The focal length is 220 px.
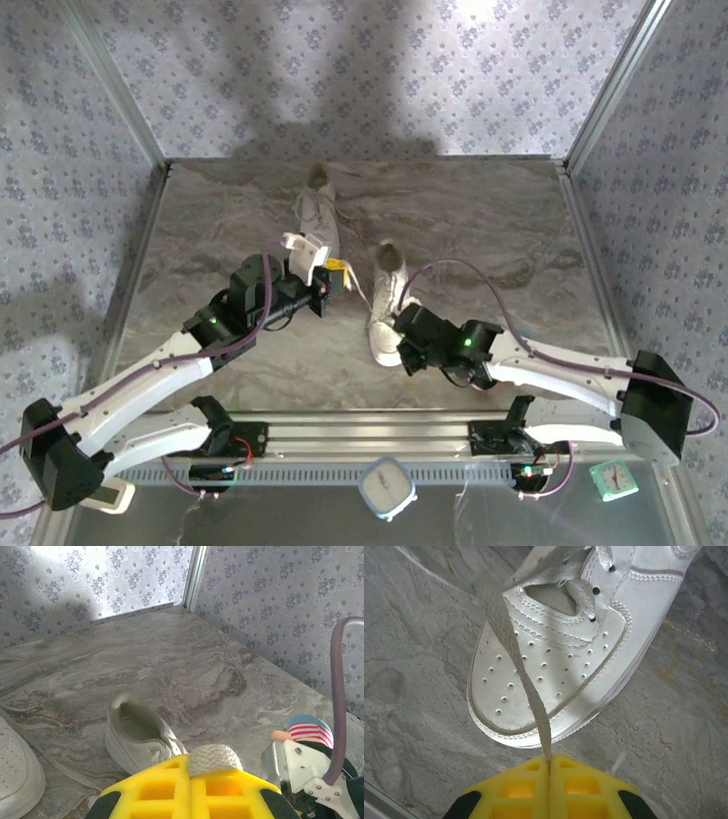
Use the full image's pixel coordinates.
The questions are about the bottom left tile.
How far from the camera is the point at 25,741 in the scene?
0.321 meters

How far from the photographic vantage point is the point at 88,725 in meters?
0.396

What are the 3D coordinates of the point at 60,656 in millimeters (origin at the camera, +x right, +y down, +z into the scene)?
(-285, -62, 509)

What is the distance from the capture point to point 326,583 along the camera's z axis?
1.881 feet

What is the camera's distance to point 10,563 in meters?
0.435

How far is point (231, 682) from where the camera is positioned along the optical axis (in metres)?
0.568

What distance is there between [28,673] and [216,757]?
1.657 feet

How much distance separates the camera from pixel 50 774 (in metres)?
0.324

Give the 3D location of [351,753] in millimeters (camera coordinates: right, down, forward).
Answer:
(362, 154, 478)

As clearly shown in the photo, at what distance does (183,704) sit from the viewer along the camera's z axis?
0.479 metres

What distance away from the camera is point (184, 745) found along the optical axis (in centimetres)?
40.8

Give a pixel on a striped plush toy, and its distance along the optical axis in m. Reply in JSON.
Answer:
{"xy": [308, 730], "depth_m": 0.408}

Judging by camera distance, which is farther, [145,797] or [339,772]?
[339,772]

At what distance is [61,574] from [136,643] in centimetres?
23.2

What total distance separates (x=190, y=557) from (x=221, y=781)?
2.776 feet

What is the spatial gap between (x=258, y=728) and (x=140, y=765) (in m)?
0.284

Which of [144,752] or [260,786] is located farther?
[144,752]

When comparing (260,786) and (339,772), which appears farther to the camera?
(339,772)
